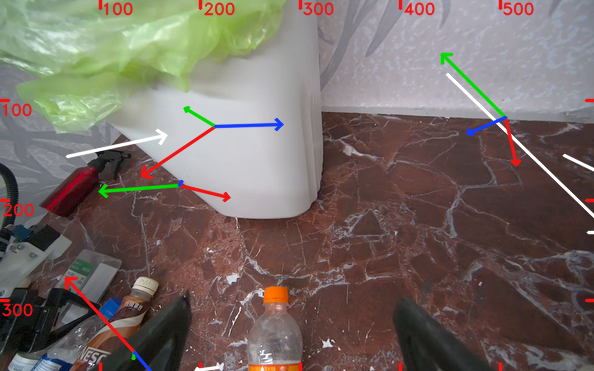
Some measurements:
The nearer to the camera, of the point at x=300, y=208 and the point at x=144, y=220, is the point at x=300, y=208.
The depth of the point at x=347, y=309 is 0.266m.
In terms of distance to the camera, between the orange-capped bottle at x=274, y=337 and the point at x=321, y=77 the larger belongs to the point at x=321, y=77.
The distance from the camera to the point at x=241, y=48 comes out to 0.118m.
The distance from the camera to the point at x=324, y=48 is 0.416m.
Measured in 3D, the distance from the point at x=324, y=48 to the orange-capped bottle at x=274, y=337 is 0.460m.
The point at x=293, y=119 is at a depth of 0.190m.
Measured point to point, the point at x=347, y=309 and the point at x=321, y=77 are 0.421m apart.
